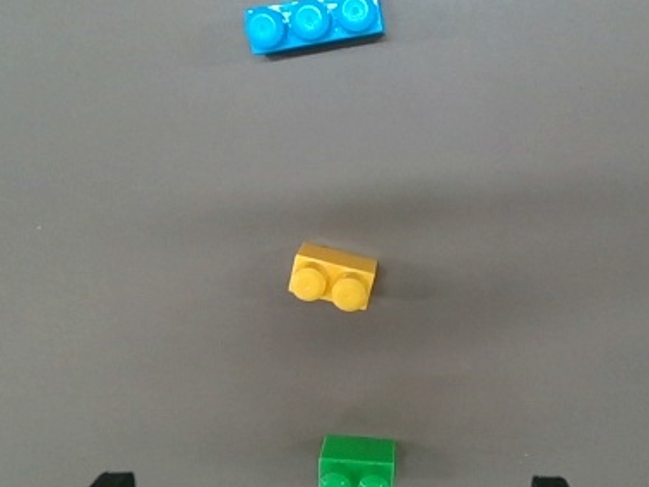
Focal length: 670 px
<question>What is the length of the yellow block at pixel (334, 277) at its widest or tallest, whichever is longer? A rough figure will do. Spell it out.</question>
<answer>Six centimetres.</answer>
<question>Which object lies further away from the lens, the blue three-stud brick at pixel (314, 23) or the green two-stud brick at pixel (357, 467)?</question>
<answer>The green two-stud brick.</answer>
